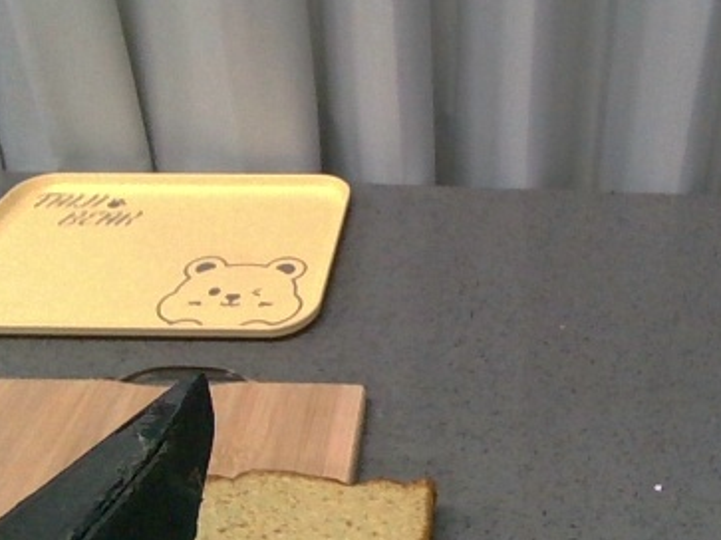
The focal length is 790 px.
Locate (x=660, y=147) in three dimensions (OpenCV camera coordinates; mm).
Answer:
(271, -110, 685)

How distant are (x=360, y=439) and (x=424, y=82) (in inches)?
13.68

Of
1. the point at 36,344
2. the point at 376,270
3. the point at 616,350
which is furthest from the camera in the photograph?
the point at 376,270

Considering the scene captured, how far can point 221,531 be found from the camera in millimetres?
404

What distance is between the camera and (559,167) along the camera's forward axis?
732 millimetres

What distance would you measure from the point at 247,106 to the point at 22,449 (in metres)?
0.347

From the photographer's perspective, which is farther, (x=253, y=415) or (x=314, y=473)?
(x=253, y=415)

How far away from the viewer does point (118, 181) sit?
2.532 feet

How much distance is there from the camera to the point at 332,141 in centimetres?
75.3

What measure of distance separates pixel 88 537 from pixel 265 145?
67.5 cm

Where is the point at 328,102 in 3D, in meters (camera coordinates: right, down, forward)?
(-0.028, -0.155, 0.730)

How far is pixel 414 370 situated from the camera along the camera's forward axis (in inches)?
20.75

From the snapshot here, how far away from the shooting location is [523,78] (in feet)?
2.184

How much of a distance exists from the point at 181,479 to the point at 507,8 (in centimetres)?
61.9

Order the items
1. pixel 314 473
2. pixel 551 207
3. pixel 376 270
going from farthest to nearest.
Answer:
pixel 551 207 → pixel 376 270 → pixel 314 473

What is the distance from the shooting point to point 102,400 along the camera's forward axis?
1.675 ft

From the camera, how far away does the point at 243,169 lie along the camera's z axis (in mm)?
752

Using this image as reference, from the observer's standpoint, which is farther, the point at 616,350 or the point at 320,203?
the point at 320,203

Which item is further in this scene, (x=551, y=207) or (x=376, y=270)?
(x=551, y=207)

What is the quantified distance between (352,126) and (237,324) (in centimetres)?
24.2

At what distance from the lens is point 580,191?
72.7 centimetres

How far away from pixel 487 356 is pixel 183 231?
11.82 inches

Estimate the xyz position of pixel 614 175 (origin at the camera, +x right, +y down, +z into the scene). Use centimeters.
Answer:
(24.1, -8.9, 72.5)
